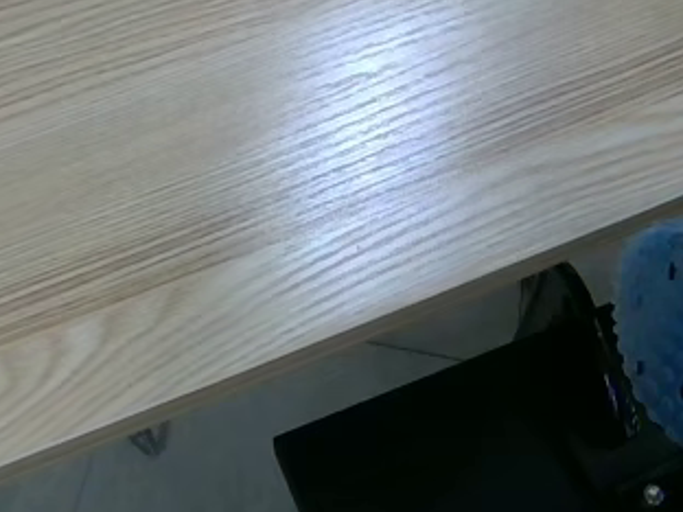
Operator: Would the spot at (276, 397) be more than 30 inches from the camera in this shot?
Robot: yes
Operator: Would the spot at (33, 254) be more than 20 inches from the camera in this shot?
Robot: no
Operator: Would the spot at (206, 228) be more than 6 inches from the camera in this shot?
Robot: yes
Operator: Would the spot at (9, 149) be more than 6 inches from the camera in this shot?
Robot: yes
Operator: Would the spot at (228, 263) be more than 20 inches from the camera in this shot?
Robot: no
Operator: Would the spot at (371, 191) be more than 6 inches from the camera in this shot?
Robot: yes
